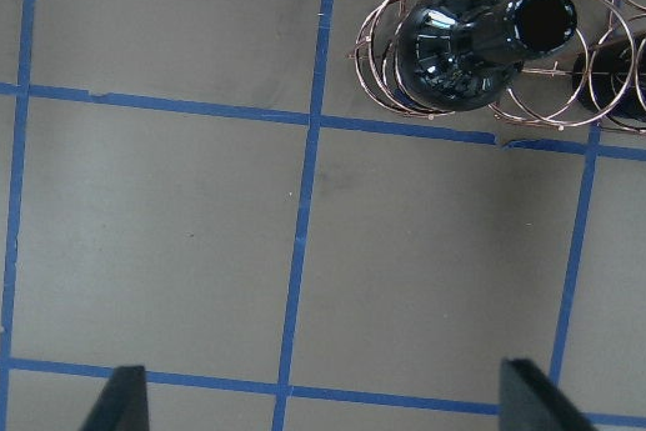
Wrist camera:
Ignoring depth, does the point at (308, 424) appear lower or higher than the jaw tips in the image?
In the image, the point at (308, 424) appears lower than the jaw tips.

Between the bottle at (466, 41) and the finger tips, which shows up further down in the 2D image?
In the 2D image, the finger tips appear further down.

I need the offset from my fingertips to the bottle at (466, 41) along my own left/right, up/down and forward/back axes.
In gripper coordinates, the offset from the fingertips to the bottle at (466, 41) is 83 mm right, 106 mm up and 141 mm forward.

